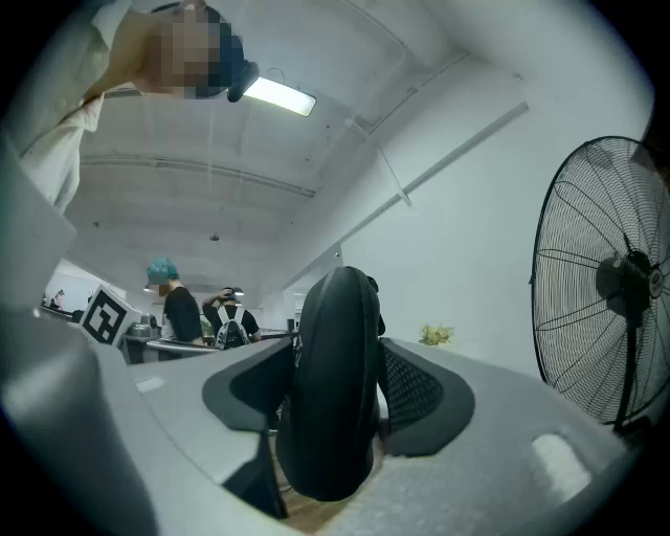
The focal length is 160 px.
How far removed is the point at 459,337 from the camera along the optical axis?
821 mm

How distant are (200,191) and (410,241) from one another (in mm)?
3507

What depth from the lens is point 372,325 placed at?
99mm

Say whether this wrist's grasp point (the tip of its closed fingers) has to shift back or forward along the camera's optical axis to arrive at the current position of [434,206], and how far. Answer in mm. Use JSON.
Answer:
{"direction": "forward", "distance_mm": 940}

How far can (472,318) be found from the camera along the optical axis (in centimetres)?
77.2

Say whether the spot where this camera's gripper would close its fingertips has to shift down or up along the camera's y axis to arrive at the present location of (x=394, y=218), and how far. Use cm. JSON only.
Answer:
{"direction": "up", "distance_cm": 47.1}

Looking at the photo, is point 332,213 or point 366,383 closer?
point 366,383

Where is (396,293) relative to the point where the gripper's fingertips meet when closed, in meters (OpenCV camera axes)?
(0.526, 0.200, 1.185)

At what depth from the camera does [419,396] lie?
0.062 m

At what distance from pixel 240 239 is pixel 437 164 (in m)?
4.630

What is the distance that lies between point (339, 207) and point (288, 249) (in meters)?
2.175

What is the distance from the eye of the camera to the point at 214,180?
214.9 cm

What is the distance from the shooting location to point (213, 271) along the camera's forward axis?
539.5cm

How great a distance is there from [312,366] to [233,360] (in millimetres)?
47

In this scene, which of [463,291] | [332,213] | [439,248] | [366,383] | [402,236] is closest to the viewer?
[366,383]

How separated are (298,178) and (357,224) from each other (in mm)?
1431

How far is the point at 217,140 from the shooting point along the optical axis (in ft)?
4.887

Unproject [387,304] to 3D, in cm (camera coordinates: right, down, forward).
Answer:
(46.8, 35.8, 135.2)

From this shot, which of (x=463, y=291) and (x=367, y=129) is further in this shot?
(x=367, y=129)

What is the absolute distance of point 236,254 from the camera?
471.0cm

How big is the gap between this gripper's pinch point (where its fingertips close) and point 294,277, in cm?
346.6

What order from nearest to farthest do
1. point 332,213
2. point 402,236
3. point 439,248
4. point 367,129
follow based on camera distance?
1. point 439,248
2. point 402,236
3. point 367,129
4. point 332,213

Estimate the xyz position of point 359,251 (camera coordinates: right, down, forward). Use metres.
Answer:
(0.268, -0.136, 1.736)

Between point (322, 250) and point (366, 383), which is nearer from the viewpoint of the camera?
point (366, 383)

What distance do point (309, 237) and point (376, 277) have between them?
1.703m

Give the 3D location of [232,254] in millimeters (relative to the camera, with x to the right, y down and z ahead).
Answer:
(-3358, -298, 4673)

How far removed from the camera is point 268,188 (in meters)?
2.654
